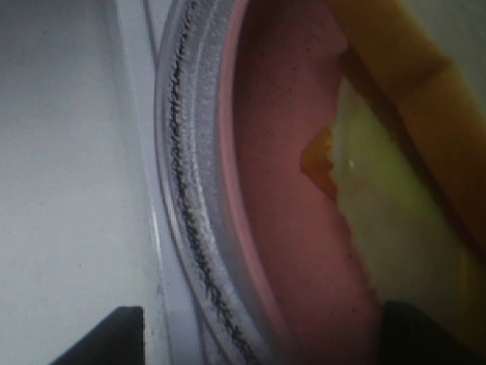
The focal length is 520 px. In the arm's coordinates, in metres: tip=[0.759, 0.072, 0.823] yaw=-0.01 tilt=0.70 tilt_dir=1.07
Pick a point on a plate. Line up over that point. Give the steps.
Plate: at (282, 186)
Going straight down, the gripper lands at: (242, 343)
Gap right in the picture ≈ 0.012 m
Gap up in the picture ≈ 0.043 m
Picture right, in the arm's axes = (cos(yaw), sin(yaw)) = (cos(-0.01), sin(-0.01)) = (1.000, -0.010)
Picture up, in the arm's axes = (-sin(yaw), cos(yaw)) = (0.010, 1.000)
Move = gap right × picture right + gap up × picture up = 0.012 × (1.000, -0.010) + 0.043 × (0.010, 1.000) = (0.012, 0.043) m
Target = tip + move = (0.759, 0.072) + (0.012, 0.043) = (0.771, 0.115) m
Length of the move = √(0.012² + 0.043²) = 0.045 m
Lined up before moving (within 0.02 m)? 0.045 ≥ 0.02, so no
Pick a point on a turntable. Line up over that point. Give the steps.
Turntable: at (195, 237)
Going straight down, the gripper lands at: (242, 343)
Gap right in the picture ≈ -0.011 m
Gap up in the picture ≈ 0.027 m
Picture right, in the arm's axes = (cos(yaw), sin(yaw)) = (cos(-0.01), sin(-0.01)) = (1.000, -0.010)
Picture up, in the arm's axes = (-sin(yaw), cos(yaw)) = (0.010, 1.000)
Move = gap right × picture right + gap up × picture up = -0.011 × (1.000, -0.010) + 0.027 × (0.010, 1.000) = (-0.011, 0.027) m
Target = tip + move = (0.759, 0.072) + (-0.011, 0.027) = (0.748, 0.099) m
Length of the move = √((-0.011)² + 0.027²) = 0.029 m
Lined up before moving (within 0.02 m)? 0.029 ≥ 0.02, so no
